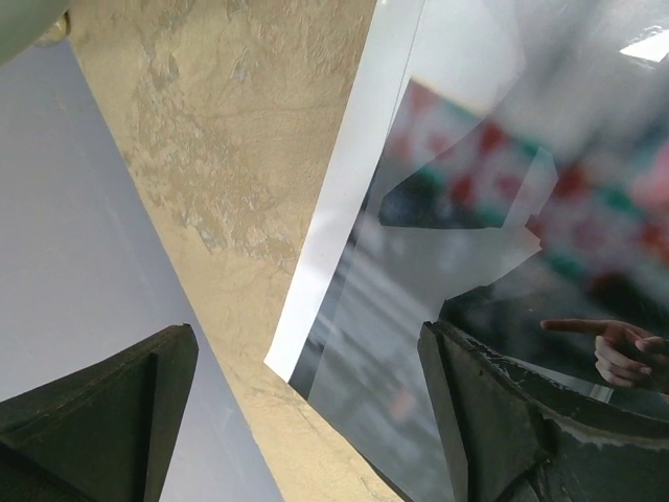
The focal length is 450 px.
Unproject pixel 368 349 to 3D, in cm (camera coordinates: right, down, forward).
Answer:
(1.4, 4.0, 18.0)

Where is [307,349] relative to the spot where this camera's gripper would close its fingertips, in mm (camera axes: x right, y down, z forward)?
(-5, 19, 60)

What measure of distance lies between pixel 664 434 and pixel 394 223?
0.314ft

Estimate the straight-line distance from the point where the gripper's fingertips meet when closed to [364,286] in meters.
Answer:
0.029

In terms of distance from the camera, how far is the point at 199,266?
254 mm

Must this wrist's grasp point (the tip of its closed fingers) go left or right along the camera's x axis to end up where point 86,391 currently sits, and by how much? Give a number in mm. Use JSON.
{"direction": "left", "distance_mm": 41}

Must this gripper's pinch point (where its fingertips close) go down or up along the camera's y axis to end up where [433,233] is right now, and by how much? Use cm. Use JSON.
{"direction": "up", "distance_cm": 3.2}

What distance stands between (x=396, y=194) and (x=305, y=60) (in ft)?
0.173

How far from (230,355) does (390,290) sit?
154 mm

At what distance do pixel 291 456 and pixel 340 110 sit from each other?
225 mm

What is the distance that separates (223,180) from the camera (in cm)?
20.3

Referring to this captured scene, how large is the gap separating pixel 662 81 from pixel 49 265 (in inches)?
11.68

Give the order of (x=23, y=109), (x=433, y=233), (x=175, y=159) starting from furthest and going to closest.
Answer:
(x=23, y=109) > (x=175, y=159) > (x=433, y=233)

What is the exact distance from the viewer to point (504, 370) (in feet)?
0.322

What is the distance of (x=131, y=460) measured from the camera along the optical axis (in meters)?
0.100

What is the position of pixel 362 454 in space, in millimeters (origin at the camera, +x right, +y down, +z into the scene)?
(14, 100, 219)

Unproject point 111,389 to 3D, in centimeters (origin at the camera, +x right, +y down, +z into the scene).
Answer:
(-4.6, 2.9, 9.2)

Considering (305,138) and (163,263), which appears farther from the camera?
(163,263)

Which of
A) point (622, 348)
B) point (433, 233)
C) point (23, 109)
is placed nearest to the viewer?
point (622, 348)

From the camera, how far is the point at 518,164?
0.111 metres

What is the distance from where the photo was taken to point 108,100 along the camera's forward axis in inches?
9.60

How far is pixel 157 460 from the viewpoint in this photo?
0.377 feet

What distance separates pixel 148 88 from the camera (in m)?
0.212

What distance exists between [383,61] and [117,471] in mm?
118

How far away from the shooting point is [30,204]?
0.259 m

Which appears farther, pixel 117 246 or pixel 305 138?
pixel 117 246

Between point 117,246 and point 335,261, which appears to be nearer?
point 335,261
